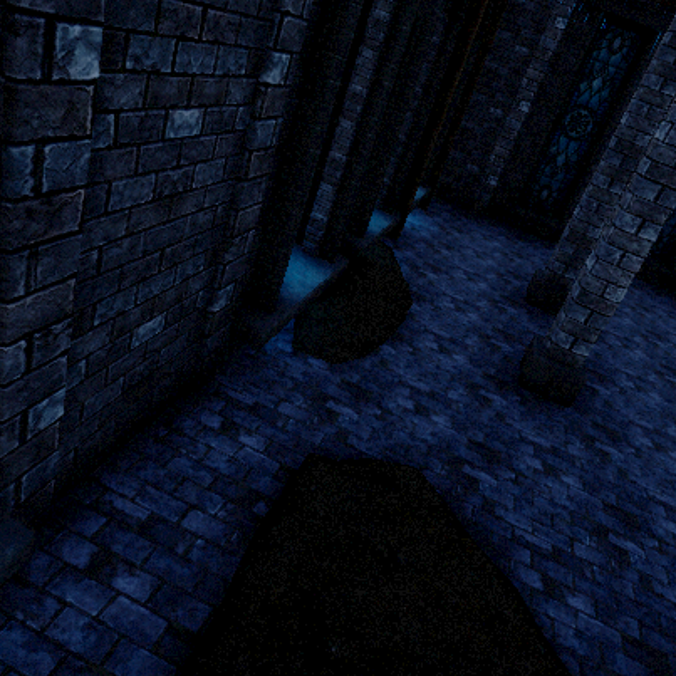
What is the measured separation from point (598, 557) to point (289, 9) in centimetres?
517

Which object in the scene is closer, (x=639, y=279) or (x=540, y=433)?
(x=540, y=433)

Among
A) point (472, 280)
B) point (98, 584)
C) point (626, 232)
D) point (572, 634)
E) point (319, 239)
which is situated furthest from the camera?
point (472, 280)

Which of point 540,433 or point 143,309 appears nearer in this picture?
point 143,309

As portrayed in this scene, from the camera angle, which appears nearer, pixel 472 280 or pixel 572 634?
pixel 572 634

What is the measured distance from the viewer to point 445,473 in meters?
5.20

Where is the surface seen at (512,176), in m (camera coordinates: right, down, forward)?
(4.61, -4.24, 13.38)

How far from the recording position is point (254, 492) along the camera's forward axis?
4.43 meters

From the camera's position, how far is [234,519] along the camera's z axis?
13.7 feet

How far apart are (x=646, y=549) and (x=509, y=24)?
11636 millimetres

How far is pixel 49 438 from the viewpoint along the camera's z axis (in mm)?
3357

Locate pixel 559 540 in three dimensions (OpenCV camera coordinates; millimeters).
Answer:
(2024, 1818, 4879)

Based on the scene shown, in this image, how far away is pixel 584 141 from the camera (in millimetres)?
12630

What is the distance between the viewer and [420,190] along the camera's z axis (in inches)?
459

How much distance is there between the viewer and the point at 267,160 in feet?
14.0

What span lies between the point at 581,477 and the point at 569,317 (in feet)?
6.21

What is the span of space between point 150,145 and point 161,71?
402 mm

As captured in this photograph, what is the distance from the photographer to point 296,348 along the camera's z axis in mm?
6237

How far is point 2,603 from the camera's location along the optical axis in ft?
11.0

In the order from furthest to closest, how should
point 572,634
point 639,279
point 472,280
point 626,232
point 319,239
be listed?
point 639,279, point 472,280, point 319,239, point 626,232, point 572,634

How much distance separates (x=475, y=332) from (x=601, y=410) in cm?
201

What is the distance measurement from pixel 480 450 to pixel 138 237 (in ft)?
13.1

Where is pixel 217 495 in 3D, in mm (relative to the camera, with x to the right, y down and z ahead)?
(-889, 1172, 4310)
